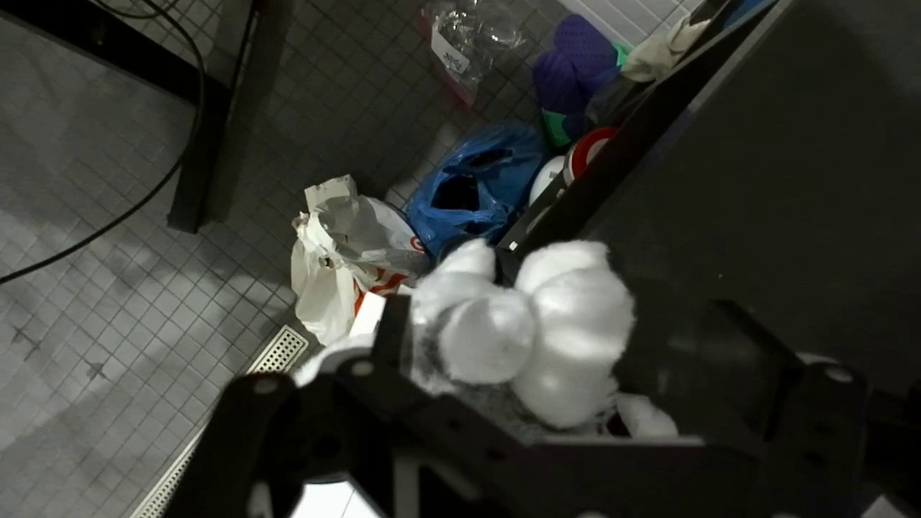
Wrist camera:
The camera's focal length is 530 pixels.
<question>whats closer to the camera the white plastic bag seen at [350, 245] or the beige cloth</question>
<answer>the beige cloth</answer>
